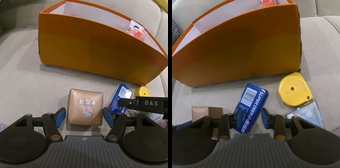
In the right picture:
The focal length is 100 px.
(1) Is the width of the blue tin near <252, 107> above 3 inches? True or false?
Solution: false
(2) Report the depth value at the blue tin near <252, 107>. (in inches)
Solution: about 6.5 inches
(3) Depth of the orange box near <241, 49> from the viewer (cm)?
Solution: about 11.6 centimetres
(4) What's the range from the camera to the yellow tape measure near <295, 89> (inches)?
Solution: about 5.7 inches
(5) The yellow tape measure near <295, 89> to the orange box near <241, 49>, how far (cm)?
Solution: about 10.0 centimetres
